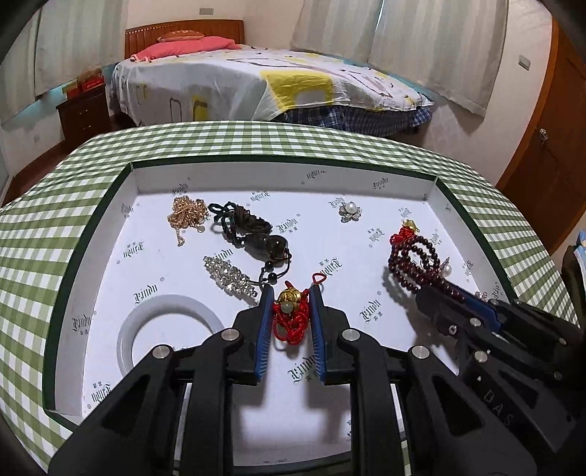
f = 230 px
[request] Estimate how far from the lens point x=301, y=62 is.
[reply] about 68.5 centimetres
[request] Can you tell how far point x=359, y=189 is from the camera?
[reply] about 22.3 centimetres
[request] How far from point x=301, y=62 is point x=108, y=276?
[reply] about 91.6 centimetres
